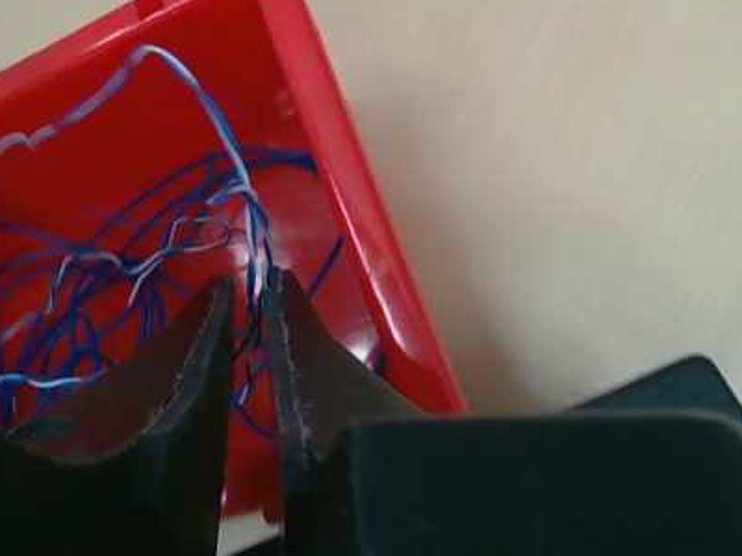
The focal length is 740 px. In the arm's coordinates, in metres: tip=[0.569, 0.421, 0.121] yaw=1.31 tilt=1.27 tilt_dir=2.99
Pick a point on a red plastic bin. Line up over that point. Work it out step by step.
Red plastic bin: at (232, 17)
Spot straight below the gripper: (346, 346)
Error right in the image ≈ -0.006 m
Error up in the image ≈ 0.068 m
Image right, in the arm's axes = (cos(yaw), sin(yaw)) = (cos(1.31), sin(1.31)) = (0.258, 0.966)
Image up, in the arm's axes = (-sin(yaw), cos(yaw)) = (-0.966, 0.258)
Move = error right · image right + error up · image up = -0.006 · (0.258, 0.966) + 0.068 · (-0.966, 0.258) = (-0.067, 0.012) m
Target = tip + move = (0.569, 0.421) + (-0.067, 0.012) = (0.502, 0.433) m
Distance to move = √((-0.067)² + 0.012²) = 0.068 m
Lined up already (within 0.02 m)? 0.068 ≥ 0.02, so no
